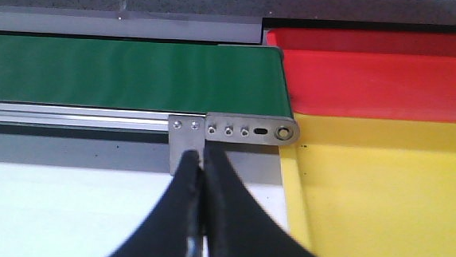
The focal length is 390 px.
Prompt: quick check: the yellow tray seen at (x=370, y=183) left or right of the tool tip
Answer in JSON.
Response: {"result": "right"}

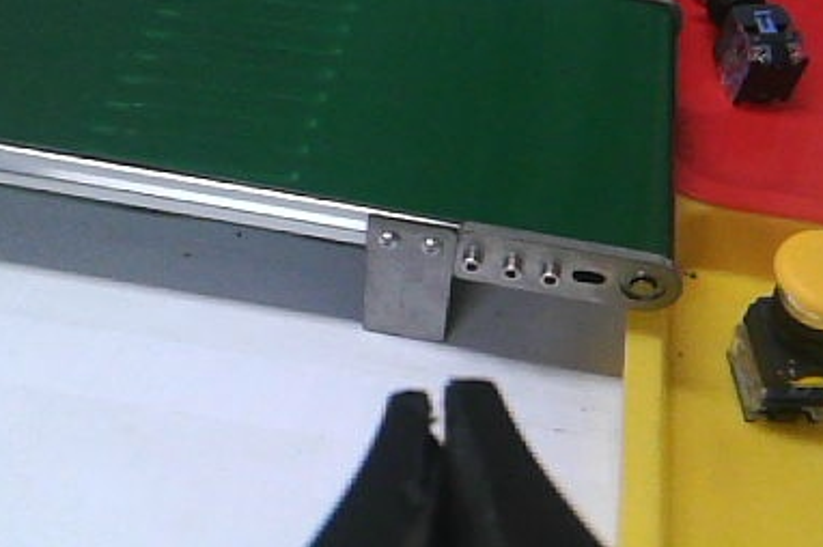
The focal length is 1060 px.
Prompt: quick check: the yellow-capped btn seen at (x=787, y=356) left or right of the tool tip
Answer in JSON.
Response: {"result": "right"}

